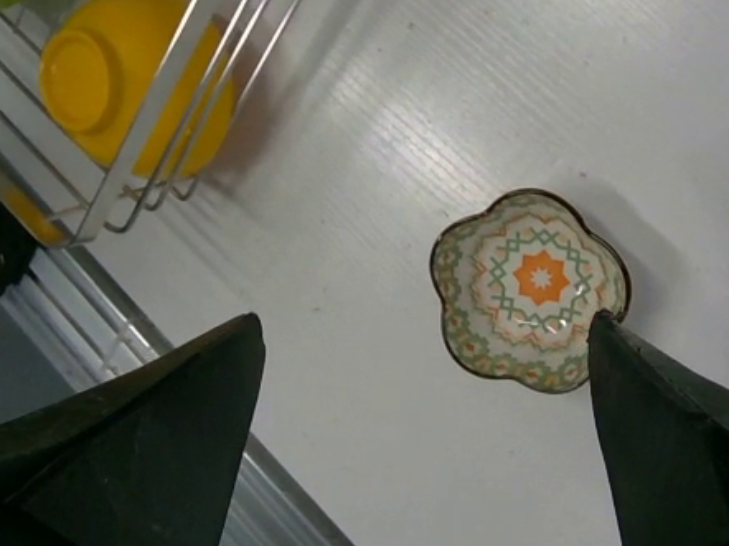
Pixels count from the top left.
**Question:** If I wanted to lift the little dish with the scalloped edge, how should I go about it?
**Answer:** Gently, by its rim

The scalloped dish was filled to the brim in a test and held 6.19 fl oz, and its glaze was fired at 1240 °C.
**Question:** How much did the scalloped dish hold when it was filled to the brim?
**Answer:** It held 6.19 fl oz when filled to the brim.

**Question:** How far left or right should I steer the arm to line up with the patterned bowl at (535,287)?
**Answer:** right 52 millimetres

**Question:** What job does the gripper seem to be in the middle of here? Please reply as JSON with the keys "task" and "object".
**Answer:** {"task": "apparently picking up or placing", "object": "small flower-shaped dish"}

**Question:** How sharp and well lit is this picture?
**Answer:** The picture is rather soft and grainy, with dim, uneven indoor light.

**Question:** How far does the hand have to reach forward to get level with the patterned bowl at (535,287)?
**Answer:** 124 millimetres

